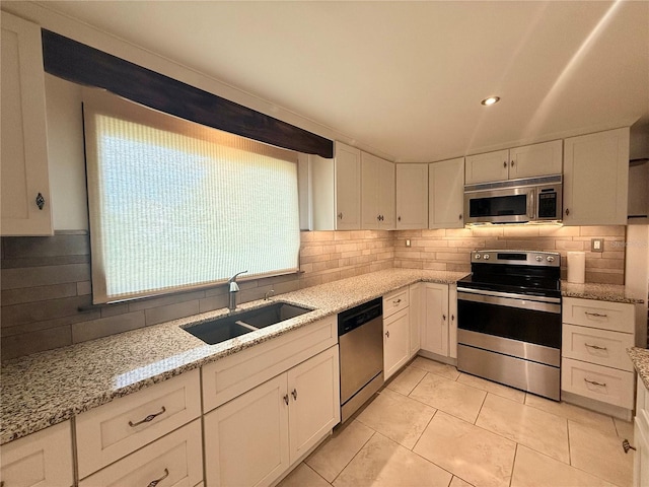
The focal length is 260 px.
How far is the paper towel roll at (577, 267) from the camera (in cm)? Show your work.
Endpoints: (576, 251), (575, 284)
Physical size ≈ 30.3 cm
Size in the image = √((576 - 575)² + (284 - 251)²) = 33 px
Depth = focal length × physical size / size in the image = 260 × 30.3 / 33 = 238.7 cm
